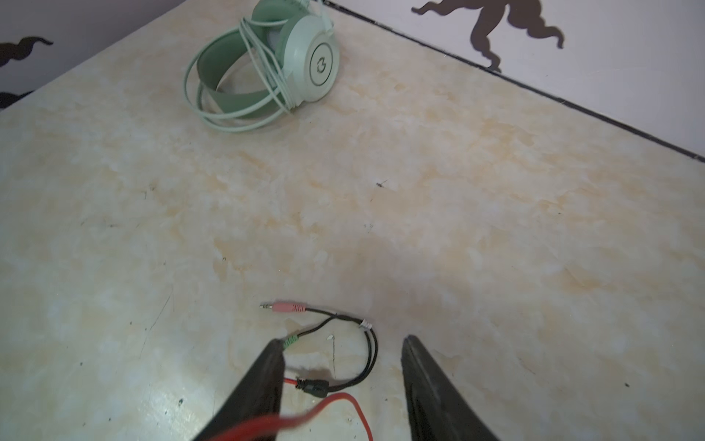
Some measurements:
The off-center distance of the back headphones from the gripper centerline is 5 cm left.
The depth at the back headphones is 32 cm.
